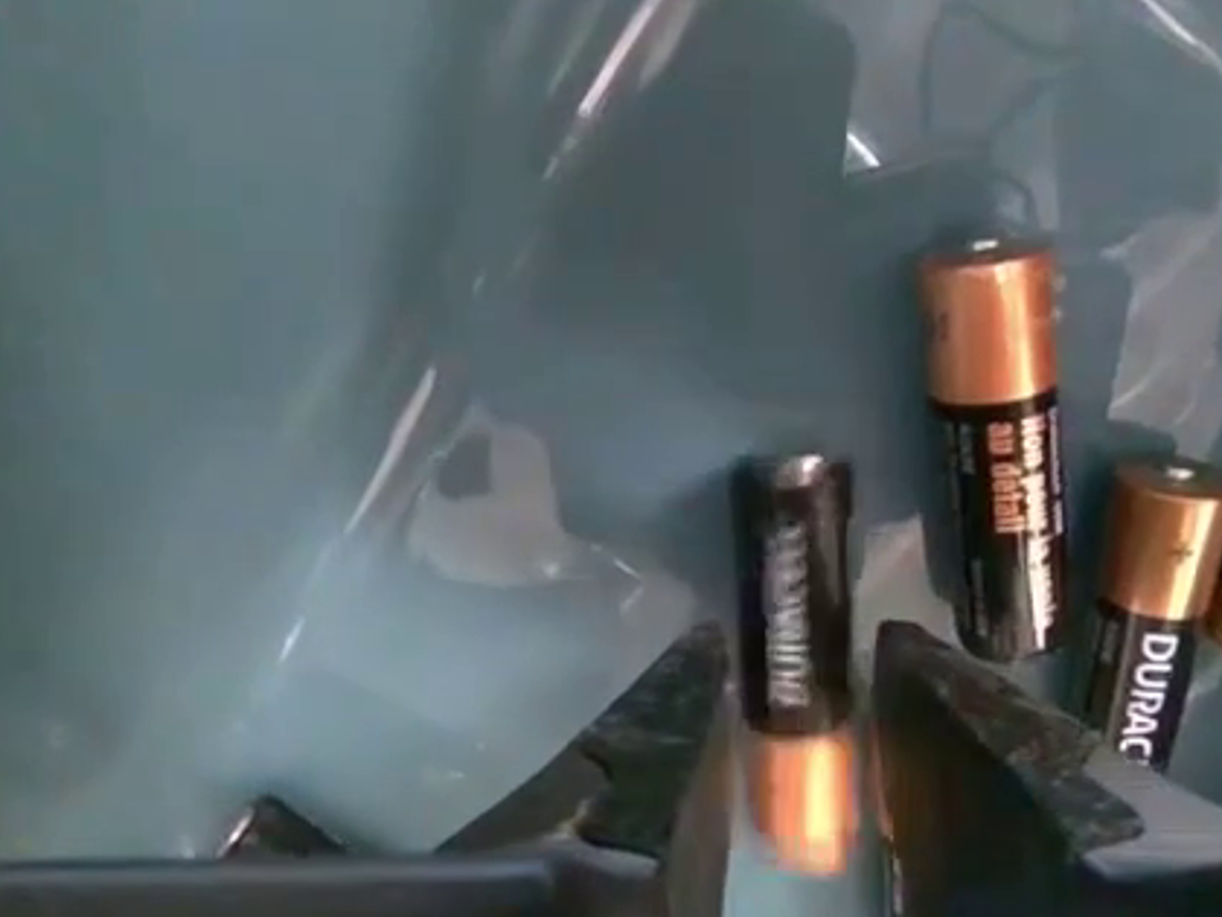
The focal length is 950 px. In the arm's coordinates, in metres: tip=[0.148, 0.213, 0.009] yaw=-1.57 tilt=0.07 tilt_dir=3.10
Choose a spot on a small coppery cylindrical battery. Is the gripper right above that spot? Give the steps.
Small coppery cylindrical battery: at (987, 280)
Where the gripper would land: (811, 630)
Error right in the image ~ 0.016 m
Error up in the image ~ 0.042 m
Image right, in the arm's axes = (cos(yaw), sin(yaw)) = (cos(-1.57), sin(-1.57)) = (0.001, -1.000)
Image up, in the arm's axes = (-sin(yaw), cos(yaw)) = (1.000, 0.001)
Move = error right * image right + error up * image up = 0.016 * (0.001, -1.000) + 0.042 * (1.000, 0.001) = (0.042, -0.016) m
Target = tip + move = (0.148, 0.213) + (0.042, -0.016) = (0.190, 0.197) m
Length of the move = sqrt(0.042**2 + (-0.016)**2) = 0.045 m
Lined up (within 0.02 m)? 0.045 >= 0.02, so no
